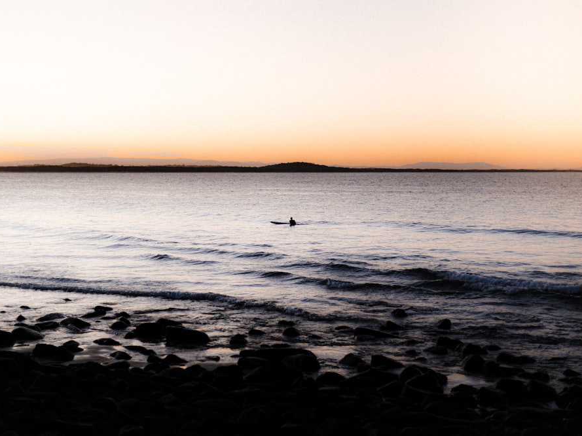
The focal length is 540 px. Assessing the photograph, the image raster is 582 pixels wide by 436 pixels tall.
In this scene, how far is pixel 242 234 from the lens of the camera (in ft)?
123

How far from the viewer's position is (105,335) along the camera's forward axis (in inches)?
527

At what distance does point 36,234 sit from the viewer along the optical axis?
36.9 m

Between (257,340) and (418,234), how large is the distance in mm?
24935

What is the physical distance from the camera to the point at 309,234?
122 feet

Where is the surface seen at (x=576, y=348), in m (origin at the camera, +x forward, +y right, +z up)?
(12.20, 6.40, -2.92)

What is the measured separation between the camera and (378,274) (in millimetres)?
22109

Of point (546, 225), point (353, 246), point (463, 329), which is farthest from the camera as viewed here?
point (546, 225)

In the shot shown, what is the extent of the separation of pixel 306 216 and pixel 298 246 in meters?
23.0

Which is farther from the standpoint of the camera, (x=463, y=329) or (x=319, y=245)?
(x=319, y=245)

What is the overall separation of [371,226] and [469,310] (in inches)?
1056

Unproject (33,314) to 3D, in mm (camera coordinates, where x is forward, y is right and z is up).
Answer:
(15453, -7362, -2766)

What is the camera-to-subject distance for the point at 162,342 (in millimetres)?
12846

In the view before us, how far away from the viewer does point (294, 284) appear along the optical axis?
2034 centimetres

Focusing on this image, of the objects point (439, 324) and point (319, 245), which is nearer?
point (439, 324)

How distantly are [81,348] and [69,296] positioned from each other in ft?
22.5

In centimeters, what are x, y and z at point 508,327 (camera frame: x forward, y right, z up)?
(1411, 564, -284)

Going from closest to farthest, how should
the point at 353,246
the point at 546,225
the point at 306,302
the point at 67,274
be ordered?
the point at 306,302 → the point at 67,274 → the point at 353,246 → the point at 546,225

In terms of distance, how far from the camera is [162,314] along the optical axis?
15789 mm

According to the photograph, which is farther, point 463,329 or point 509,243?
point 509,243

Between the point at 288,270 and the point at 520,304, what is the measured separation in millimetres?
9744

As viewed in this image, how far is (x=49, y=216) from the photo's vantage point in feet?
170

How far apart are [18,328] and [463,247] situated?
916 inches
